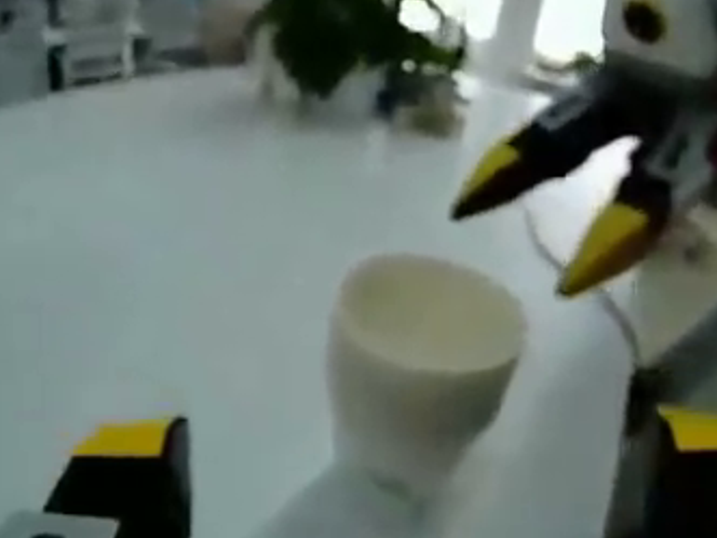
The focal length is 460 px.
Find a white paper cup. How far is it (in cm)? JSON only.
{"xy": [428, 335], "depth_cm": 16.3}
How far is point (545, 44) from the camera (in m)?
4.909
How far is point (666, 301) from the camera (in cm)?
43.2
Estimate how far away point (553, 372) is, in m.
0.317
